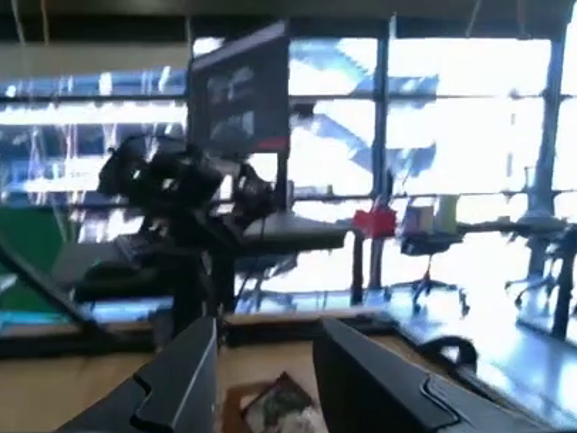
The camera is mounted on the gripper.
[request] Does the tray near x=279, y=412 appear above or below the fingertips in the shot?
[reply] The tray near x=279, y=412 appears below the fingertips in the shot.
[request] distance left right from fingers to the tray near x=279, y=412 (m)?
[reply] Just about 0.037 metres right.
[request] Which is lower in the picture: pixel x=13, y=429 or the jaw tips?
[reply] In the picture, pixel x=13, y=429 appears lower than the jaw tips.
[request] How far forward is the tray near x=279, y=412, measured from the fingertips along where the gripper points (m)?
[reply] 0.276 metres in the pointing direction.
